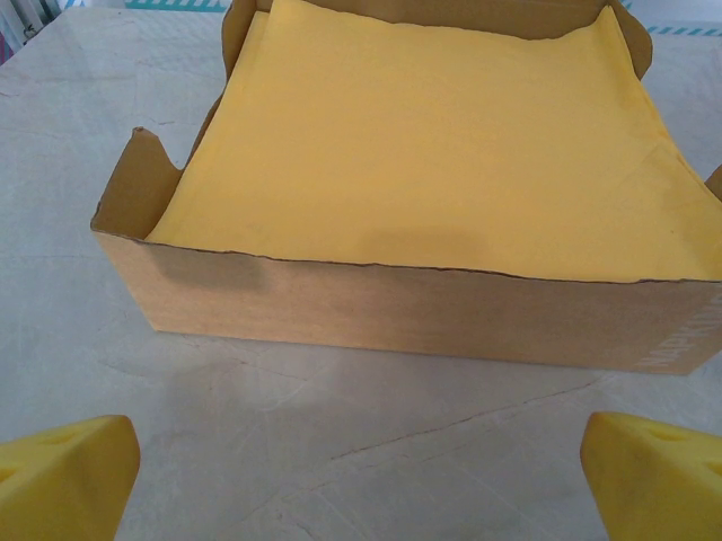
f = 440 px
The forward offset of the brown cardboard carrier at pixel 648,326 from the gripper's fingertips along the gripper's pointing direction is 4.8 cm.
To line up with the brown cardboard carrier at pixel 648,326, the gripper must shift right.
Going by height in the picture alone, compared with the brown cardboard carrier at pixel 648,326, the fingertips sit lower.
